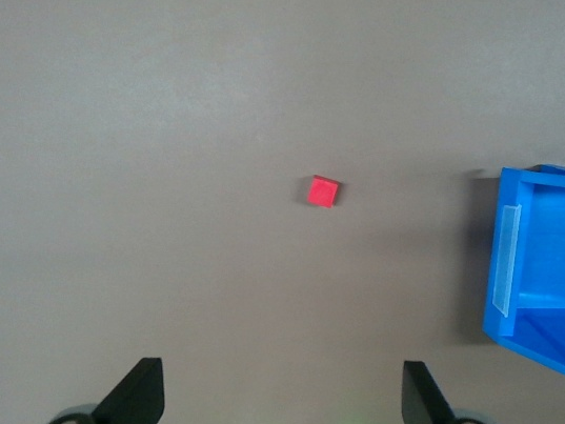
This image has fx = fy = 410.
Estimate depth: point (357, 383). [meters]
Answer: 0.659 m
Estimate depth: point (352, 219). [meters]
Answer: 0.608 m
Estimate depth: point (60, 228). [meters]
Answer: 0.658 m
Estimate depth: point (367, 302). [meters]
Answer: 0.629 m
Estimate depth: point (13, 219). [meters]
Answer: 0.662 m
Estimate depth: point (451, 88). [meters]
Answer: 0.559 m
